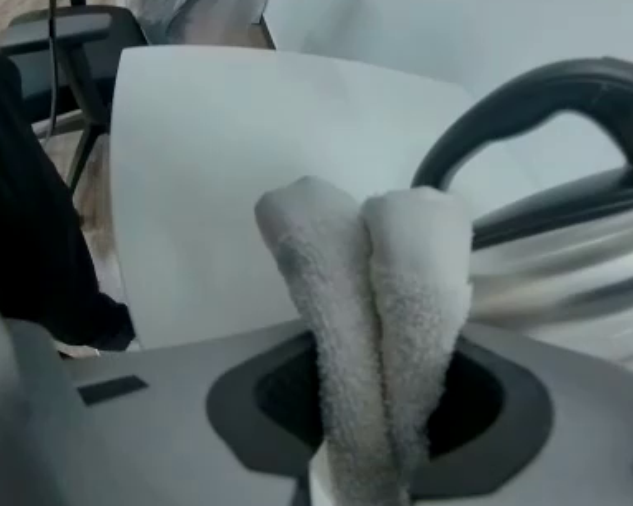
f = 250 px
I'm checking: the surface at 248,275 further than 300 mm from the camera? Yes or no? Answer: No
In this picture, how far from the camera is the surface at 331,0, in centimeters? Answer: 67.5 cm
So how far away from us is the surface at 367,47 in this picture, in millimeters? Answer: 613 mm
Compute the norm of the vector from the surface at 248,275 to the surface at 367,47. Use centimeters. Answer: 81.8 cm
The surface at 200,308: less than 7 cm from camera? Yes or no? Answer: No
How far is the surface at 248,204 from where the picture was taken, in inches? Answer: 7.5 in
